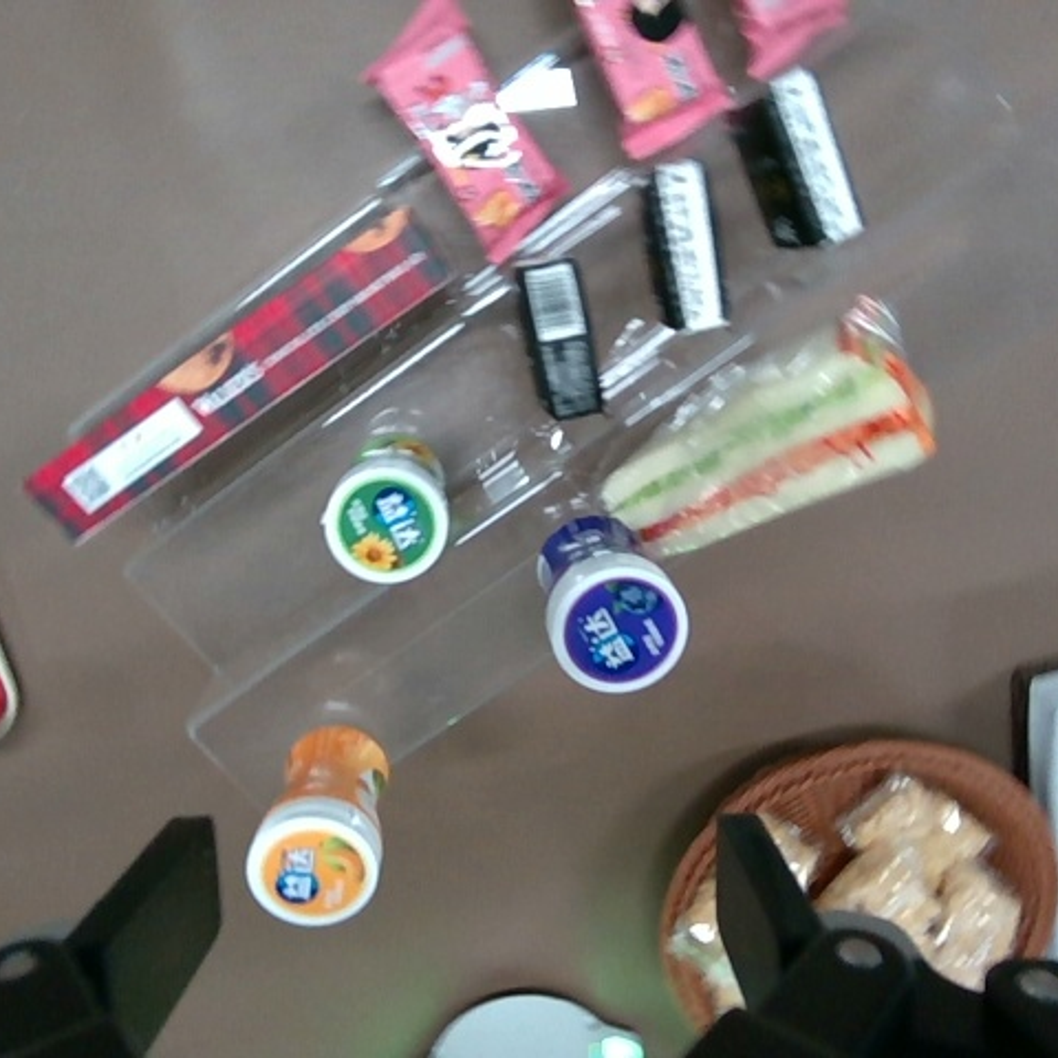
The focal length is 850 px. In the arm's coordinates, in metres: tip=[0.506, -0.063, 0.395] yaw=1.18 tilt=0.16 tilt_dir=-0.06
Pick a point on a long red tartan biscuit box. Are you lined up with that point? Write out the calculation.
Long red tartan biscuit box: at (389, 270)
Going straight down, the gripper lands at: (481, 449)
Offset right in the image ≈ -0.040 m
Offset up in the image ≈ 0.104 m
Image right, in the arm's axes = (cos(yaw), sin(yaw)) = (cos(1.18), sin(1.18)) = (0.381, 0.925)
Image up, in the arm's axes = (-sin(yaw), cos(yaw)) = (-0.925, 0.381)
Move = offset right × image right + offset up × image up = -0.040 × (0.381, 0.925) + 0.104 × (-0.925, 0.381) = (-0.111, 0.003) m
Goal = tip + move = (0.506, -0.063) + (-0.111, 0.003) = (0.395, -0.060) m
Distance to move = √((-0.111)² + 0.003²) = 0.111 m
Lined up (within 0.02 m)? 0.111 ≥ 0.02, so no
